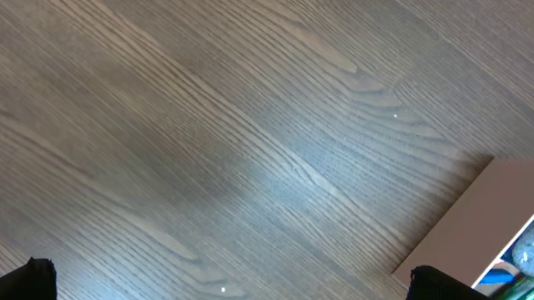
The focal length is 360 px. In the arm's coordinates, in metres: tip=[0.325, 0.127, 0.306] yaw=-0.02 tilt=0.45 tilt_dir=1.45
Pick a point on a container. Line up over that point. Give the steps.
Container: at (494, 211)
Going straight down, the gripper lands at: (222, 179)
Error right in the picture ≈ 0.271 m
Error up in the picture ≈ -0.027 m
Picture right, in the arm's axes = (cos(yaw), sin(yaw)) = (cos(-0.02), sin(-0.02)) = (1.000, -0.020)
Picture up, in the arm's axes = (-sin(yaw), cos(yaw)) = (0.020, 1.000)
Move = error right · picture right + error up · picture up = 0.271 · (1.000, -0.020) + (-0.027) · (0.020, 1.000) = (0.270, -0.032) m
New position = tip + move = (0.325, 0.127) + (0.270, -0.032) = (0.595, 0.095) m
Length of the move = √(0.270² + (-0.032)²) = 0.272 m
Lined up already (within 0.02 m)? 0.272 ≥ 0.02, so no
